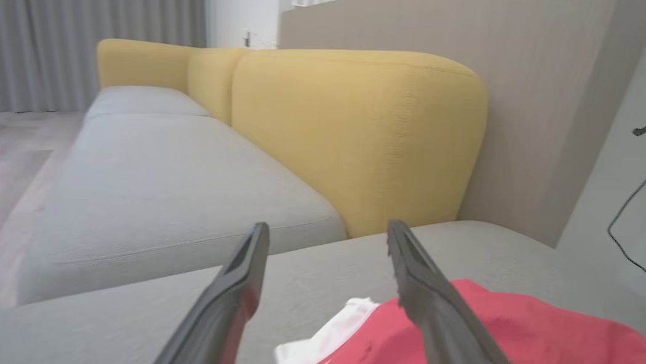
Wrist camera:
[INFO] greater camera distance (point 291,277, the yellow backrest at 356,136): the yellow backrest at 356,136
[INFO] viewer distance to point 382,121: 61.2cm
[INFO] point 232,59 camera depth: 151.1cm
[INFO] camera-to-point 85,45 distance: 273.8cm
